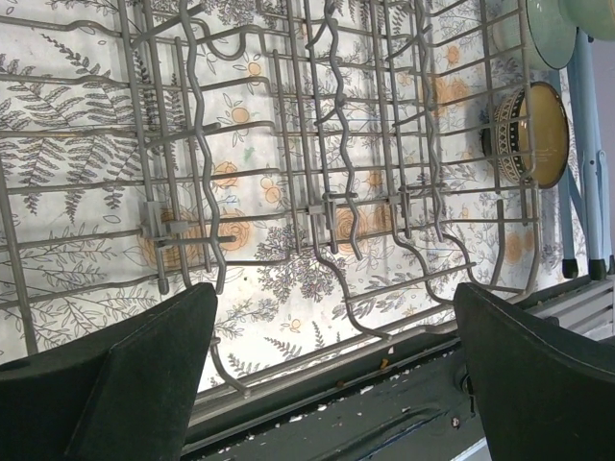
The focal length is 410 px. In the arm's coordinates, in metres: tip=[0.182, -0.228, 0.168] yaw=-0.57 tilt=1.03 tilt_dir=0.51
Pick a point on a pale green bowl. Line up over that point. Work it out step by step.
Pale green bowl: at (608, 18)
Spot straight below the gripper: (216, 263)
Gap right in the image ≈ 0.358 m
Gap up in the image ≈ 0.225 m
Image right, in the arm's axes = (cos(yaw), sin(yaw)) = (cos(-0.57), sin(-0.57)) = (0.842, -0.540)
Image up, in the arm's axes = (-sin(yaw), cos(yaw)) = (0.540, 0.842)
Move = gap right * image right + gap up * image up = 0.358 * (0.842, -0.540) + 0.225 * (0.540, 0.842) = (0.423, -0.004) m
New position = tip + move = (0.182, -0.228) + (0.423, -0.004) = (0.605, -0.232) m
Length of the move = sqrt(0.423^2 + (-0.004)^2) = 0.423 m
Lined up to begin with (within 0.02 m)? 0.423 >= 0.02, so no
